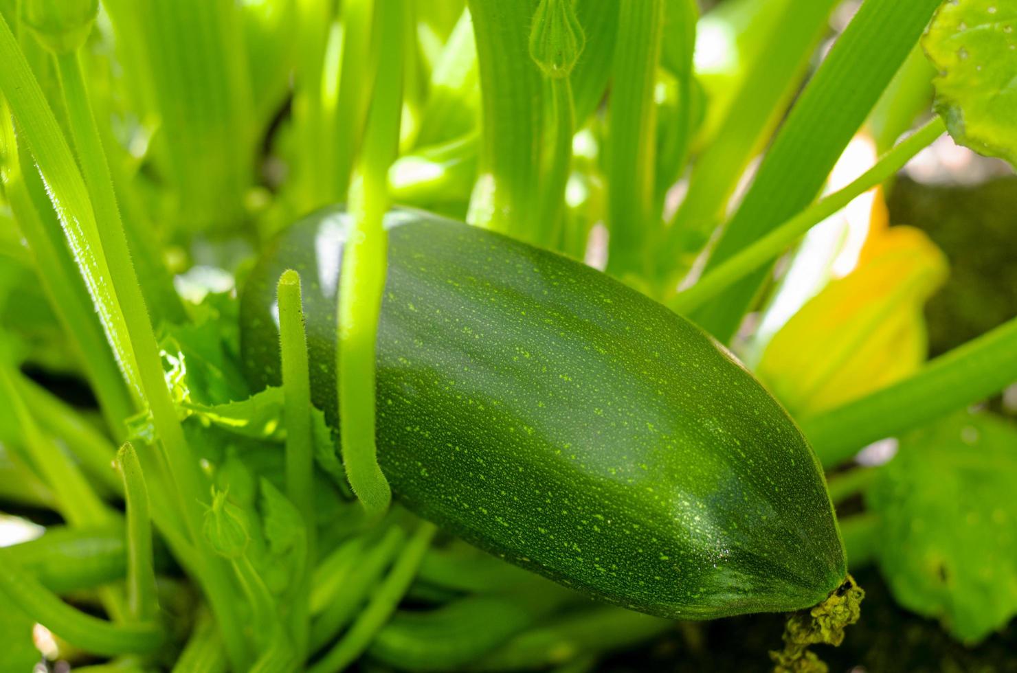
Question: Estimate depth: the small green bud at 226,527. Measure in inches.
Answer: Around 19.3 in.

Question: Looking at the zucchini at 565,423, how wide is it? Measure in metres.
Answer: Roughly 0.095 m.

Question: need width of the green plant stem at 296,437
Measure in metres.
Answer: Something like 0.008 m.

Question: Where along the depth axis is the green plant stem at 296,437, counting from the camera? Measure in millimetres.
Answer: Estimated at 516 mm.

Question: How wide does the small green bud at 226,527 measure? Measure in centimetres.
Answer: Roughly 1.4 cm.

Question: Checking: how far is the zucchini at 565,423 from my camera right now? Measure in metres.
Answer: Somewhere near 0.490 m.

